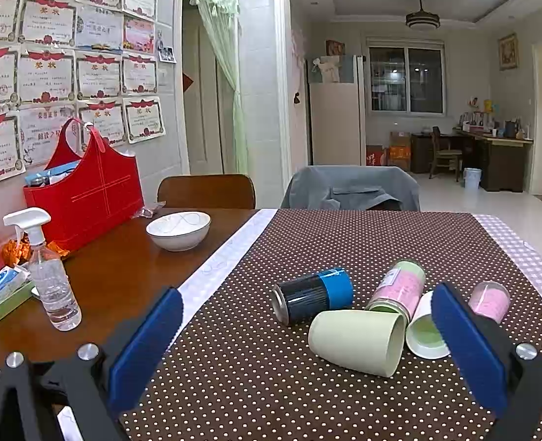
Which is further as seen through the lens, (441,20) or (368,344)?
(441,20)

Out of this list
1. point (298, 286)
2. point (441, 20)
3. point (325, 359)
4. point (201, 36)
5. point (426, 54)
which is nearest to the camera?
point (325, 359)

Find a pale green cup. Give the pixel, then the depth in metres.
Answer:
(355, 341), 0.307 metres

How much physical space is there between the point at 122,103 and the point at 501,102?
503.6 cm

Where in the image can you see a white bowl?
[178, 230]

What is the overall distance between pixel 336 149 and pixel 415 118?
1.824m

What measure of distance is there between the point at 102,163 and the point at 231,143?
5.700ft

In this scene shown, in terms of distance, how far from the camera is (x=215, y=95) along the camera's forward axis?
234.8cm

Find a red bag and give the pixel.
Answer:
(92,187)

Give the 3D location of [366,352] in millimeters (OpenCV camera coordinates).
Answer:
(100, 145, 295)

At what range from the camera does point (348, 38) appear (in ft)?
13.662

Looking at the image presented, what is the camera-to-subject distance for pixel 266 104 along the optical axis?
2.399 meters

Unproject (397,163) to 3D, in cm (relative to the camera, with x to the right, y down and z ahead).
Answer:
(204.5, -91.7, 454.6)

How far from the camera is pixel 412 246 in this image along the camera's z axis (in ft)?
2.081

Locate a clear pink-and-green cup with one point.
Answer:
(396,284)

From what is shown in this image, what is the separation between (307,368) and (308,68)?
13.055 ft

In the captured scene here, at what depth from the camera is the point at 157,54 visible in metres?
1.316

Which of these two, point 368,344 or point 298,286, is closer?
point 368,344

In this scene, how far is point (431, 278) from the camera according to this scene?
0.500 metres

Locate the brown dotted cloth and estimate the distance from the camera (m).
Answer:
(253, 413), 0.289 m

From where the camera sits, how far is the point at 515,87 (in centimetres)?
296.0

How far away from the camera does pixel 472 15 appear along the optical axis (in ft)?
9.887

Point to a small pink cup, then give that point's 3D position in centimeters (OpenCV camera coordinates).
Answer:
[491, 300], at (30.0, 11.8, 32.6)
